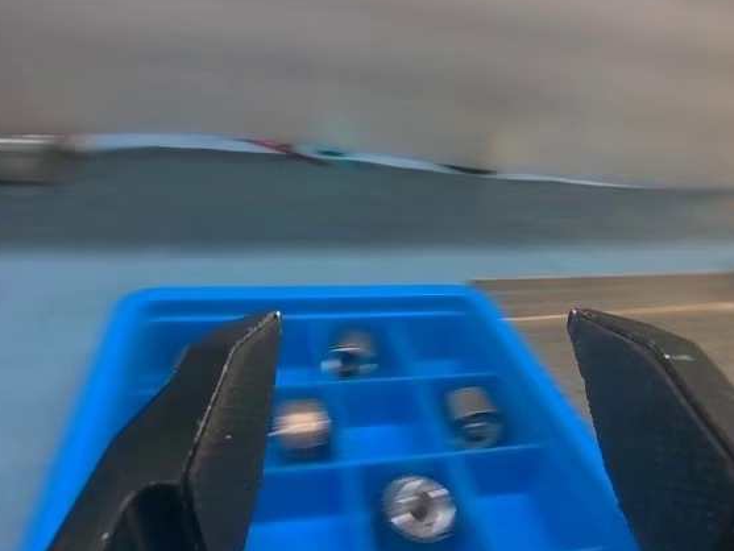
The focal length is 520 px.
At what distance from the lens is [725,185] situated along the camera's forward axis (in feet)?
2.782

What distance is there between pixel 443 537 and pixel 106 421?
14.4cm

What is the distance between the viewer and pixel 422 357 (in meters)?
0.325

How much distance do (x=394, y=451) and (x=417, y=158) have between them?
53.6 cm

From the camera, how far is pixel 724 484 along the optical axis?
61 mm

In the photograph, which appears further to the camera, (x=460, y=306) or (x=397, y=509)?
(x=460, y=306)

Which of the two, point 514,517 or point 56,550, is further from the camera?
point 514,517

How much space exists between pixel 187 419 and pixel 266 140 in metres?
0.671

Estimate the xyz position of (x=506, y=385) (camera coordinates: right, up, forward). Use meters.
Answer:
(0.076, -0.060, 0.282)

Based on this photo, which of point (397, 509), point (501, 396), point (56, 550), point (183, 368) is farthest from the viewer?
point (501, 396)

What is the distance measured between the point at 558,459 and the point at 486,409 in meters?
0.045

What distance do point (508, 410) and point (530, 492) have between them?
4.4 cm

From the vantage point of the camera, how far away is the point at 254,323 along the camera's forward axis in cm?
9.3

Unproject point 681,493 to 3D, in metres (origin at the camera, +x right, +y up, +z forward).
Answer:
(0.042, -0.029, 0.068)

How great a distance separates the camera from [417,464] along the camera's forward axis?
9.08 inches

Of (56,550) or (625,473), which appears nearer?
(56,550)

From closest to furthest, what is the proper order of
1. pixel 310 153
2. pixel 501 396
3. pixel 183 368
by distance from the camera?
pixel 183 368, pixel 501 396, pixel 310 153

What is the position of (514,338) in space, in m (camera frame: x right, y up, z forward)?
(0.085, -0.036, 0.299)

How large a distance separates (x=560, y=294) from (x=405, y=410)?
20.5cm

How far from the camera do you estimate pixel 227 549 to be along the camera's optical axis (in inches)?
2.76

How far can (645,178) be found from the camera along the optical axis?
805 millimetres

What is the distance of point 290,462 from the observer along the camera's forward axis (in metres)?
0.235

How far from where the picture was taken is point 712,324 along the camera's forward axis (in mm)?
442
